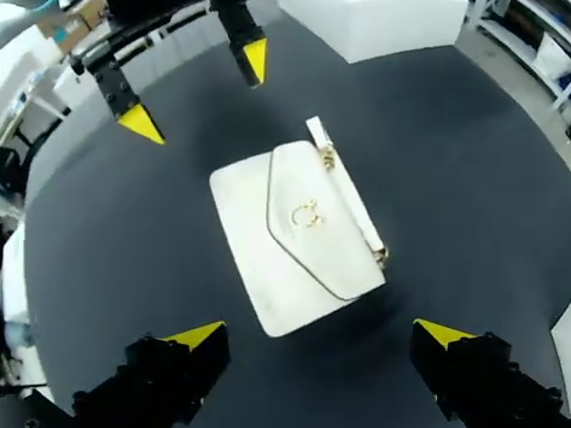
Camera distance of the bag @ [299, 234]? Roughly 10.1 inches from the viewpoint.
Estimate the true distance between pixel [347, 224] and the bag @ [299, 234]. ~1.9 inches
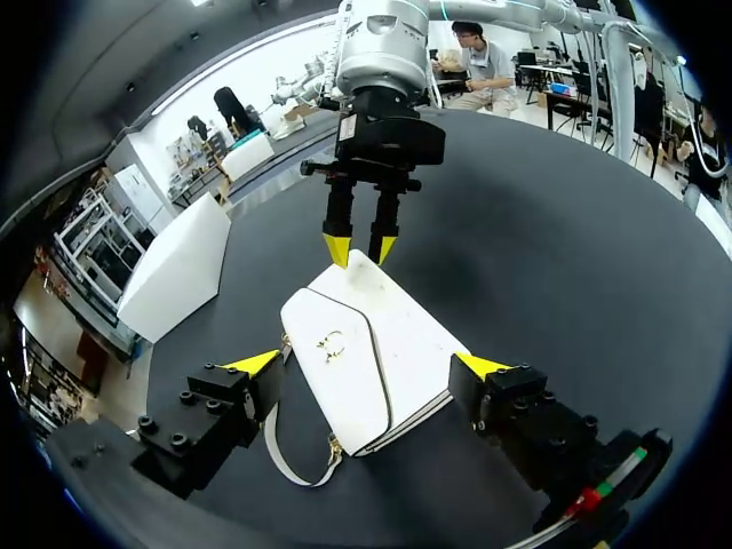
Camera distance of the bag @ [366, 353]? Roughly 8.2 inches from the viewpoint.
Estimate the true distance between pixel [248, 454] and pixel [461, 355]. ~11.8 inches
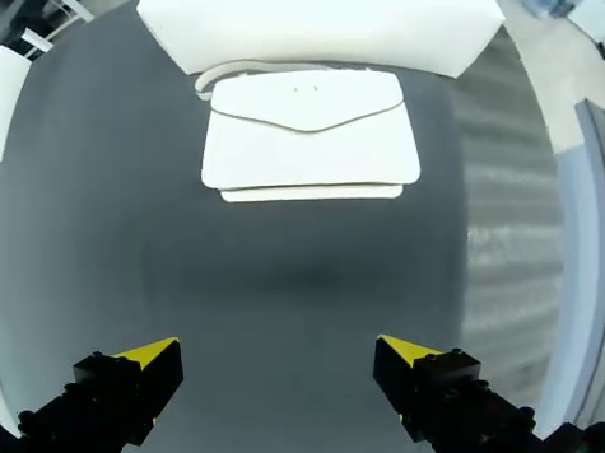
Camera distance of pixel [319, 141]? Roughly 9.1 inches from the viewpoint.
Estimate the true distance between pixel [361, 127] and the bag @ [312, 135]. ~1.8 inches
